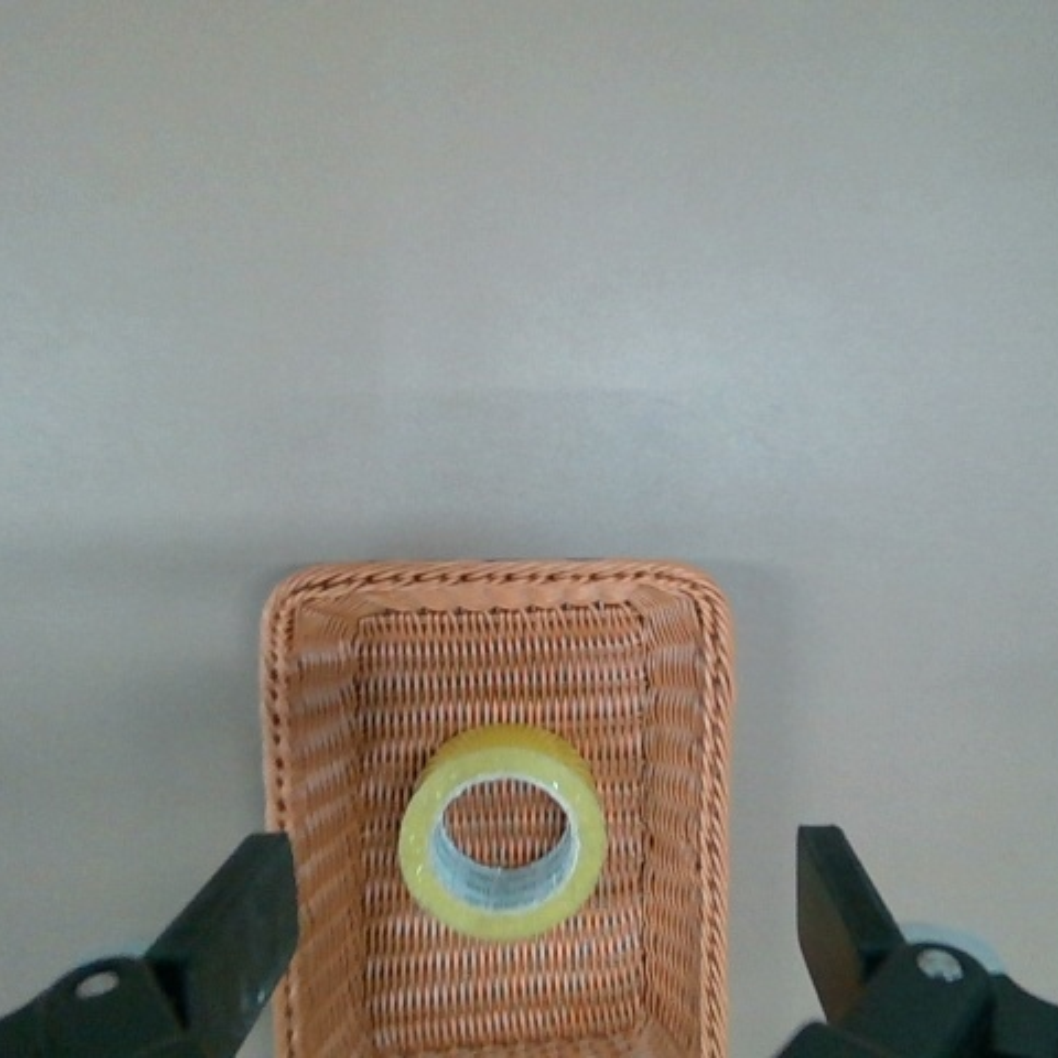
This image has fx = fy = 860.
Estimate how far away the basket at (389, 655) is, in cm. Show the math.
Actual size ≈ 24.1 cm
Edges: (270, 810), (726, 810)
Size in pixels = 726 − 270 = 456 px
Depth = focal length × actual size / size in pixels = 860 × 24.1 / 456 = 45.5 cm
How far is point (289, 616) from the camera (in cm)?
43.6
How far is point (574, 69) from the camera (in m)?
0.48
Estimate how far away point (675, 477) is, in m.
0.50
